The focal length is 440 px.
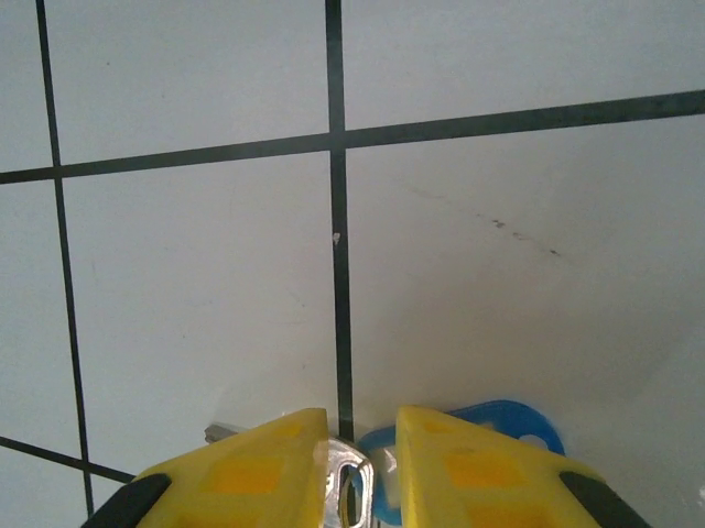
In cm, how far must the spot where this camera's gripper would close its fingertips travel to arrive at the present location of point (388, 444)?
1.3

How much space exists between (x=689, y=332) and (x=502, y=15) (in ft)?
0.221

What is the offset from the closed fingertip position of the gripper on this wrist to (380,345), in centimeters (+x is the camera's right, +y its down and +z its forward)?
(0.4, -1.7, 0.7)

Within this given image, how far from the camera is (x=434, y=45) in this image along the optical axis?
0.088 metres

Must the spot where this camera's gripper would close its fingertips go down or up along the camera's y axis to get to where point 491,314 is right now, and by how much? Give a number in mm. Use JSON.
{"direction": "up", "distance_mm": 25}

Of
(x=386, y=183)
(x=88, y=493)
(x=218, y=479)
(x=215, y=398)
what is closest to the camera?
(x=218, y=479)

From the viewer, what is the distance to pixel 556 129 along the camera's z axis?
3.18 inches

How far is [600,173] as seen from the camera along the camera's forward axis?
0.258 ft

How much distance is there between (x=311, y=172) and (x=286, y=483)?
0.067 meters

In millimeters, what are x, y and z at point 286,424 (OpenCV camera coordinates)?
(-13, 30, 83)

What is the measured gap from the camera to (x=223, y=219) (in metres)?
0.114

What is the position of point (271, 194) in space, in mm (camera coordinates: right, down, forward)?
(-20, -18, 107)

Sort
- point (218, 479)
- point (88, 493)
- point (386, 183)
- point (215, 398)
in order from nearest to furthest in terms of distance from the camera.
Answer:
point (218, 479) → point (386, 183) → point (215, 398) → point (88, 493)

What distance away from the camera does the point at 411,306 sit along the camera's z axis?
3.78 inches

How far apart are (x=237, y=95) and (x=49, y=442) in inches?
5.62

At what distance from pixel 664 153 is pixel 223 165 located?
9.6 cm

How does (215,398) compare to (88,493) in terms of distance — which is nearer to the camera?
(215,398)

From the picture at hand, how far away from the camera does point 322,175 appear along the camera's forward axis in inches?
3.99

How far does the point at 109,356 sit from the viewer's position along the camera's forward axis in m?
0.138

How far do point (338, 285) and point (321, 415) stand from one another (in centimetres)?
2.9

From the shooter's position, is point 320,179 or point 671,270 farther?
point 320,179

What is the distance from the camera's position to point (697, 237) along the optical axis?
0.074 metres

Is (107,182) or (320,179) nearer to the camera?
(320,179)

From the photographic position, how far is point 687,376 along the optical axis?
0.077 m

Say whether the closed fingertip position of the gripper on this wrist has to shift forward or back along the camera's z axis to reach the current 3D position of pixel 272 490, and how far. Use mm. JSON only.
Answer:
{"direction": "back", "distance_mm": 31}

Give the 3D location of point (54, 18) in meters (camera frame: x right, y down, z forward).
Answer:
(-0.091, -0.076, 0.132)

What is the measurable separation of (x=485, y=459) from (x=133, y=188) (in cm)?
11.5
